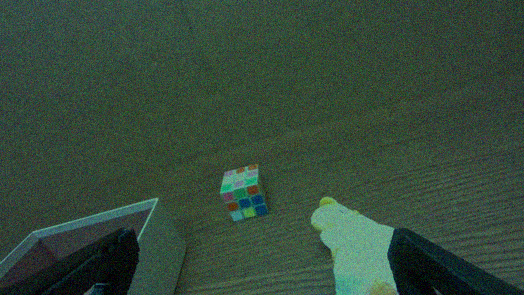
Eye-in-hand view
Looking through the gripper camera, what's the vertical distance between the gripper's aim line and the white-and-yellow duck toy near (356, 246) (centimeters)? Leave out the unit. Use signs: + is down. 10.7
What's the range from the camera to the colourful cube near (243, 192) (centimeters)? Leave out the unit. 37.6
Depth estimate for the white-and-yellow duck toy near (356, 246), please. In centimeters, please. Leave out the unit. 23.4
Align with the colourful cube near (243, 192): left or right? left
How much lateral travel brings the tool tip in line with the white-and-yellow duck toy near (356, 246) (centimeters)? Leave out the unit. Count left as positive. -8.5
